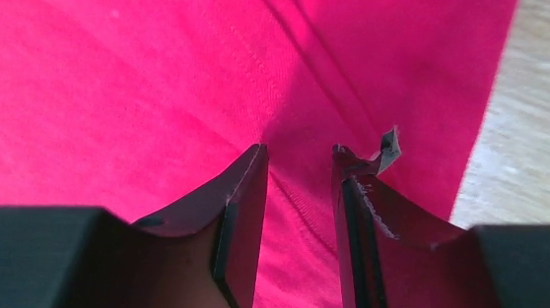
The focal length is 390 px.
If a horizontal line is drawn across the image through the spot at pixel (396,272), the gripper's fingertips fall above it.
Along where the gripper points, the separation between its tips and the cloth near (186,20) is 4.4 centimeters.
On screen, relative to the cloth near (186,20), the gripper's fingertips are lower.
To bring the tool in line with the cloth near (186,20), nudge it left.
